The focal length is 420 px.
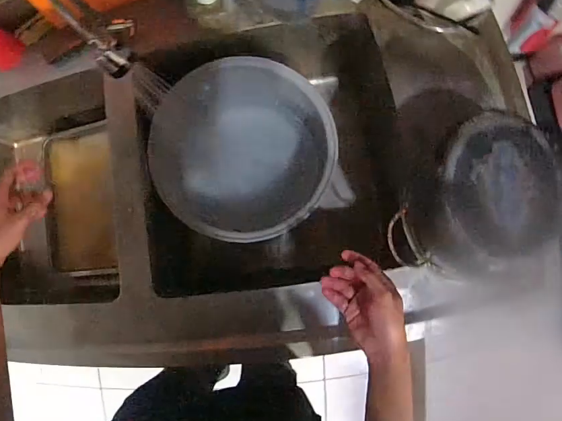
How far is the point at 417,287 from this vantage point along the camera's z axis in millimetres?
655

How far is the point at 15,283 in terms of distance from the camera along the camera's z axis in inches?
38.64

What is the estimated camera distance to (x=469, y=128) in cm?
50.5

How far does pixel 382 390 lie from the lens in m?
0.480

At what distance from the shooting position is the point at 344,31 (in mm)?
815

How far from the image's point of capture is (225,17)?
664mm

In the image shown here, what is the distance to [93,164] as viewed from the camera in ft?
3.233

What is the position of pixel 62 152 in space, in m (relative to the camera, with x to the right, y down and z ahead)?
(-0.576, -0.153, 0.984)

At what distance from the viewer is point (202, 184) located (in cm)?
82.2

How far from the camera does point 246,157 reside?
809mm
